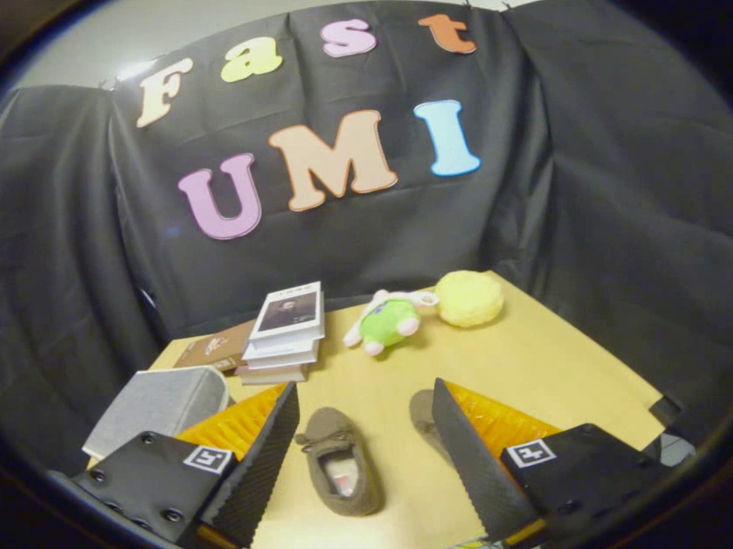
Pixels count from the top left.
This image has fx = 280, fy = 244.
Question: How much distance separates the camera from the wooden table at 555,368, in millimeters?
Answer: 428

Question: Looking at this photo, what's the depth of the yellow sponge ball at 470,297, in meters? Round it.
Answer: 0.61

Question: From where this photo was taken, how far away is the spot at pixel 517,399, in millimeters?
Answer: 395

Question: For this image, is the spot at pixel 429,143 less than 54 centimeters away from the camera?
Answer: no

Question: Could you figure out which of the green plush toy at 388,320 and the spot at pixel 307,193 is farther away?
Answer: spot at pixel 307,193

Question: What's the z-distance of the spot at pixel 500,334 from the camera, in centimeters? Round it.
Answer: 59

